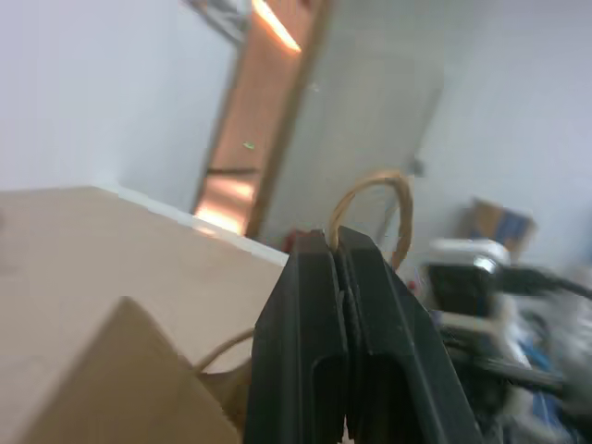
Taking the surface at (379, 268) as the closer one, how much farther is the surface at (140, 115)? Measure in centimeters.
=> 80.7
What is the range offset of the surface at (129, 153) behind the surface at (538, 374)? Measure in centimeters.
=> 70.6
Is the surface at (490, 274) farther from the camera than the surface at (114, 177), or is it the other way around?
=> surface at (114, 177)
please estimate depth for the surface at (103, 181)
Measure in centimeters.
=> 86.3
